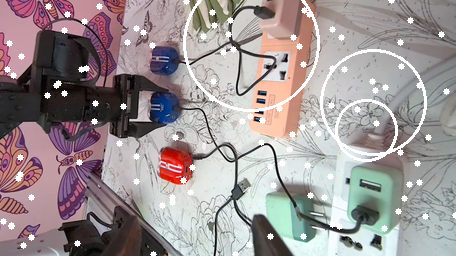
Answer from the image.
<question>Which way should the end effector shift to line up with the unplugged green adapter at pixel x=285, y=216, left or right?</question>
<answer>right</answer>
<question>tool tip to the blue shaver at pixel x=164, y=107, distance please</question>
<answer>about 341 mm</answer>
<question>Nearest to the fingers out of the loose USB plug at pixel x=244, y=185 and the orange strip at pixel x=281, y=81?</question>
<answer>the orange strip</answer>
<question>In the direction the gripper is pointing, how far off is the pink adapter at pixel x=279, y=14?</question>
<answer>about 182 mm</answer>
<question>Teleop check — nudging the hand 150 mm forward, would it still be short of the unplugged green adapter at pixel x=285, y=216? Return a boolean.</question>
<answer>false</answer>
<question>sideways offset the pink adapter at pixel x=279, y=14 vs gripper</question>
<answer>right 83 mm</answer>
